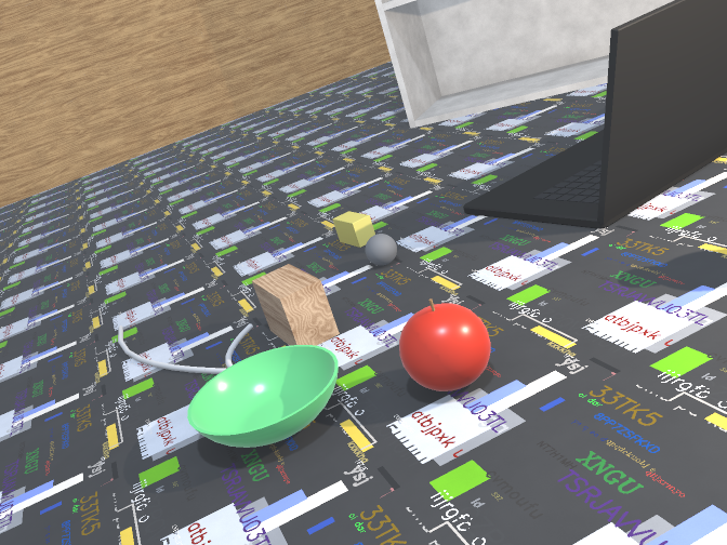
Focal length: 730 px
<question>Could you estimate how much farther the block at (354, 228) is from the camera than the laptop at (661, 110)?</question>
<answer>20.3 cm.</answer>
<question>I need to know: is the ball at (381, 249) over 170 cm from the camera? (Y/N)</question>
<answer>N.</answer>
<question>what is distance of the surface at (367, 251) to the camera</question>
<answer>90.2 cm.</answer>
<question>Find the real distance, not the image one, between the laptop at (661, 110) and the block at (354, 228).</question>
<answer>40.2 cm.</answer>
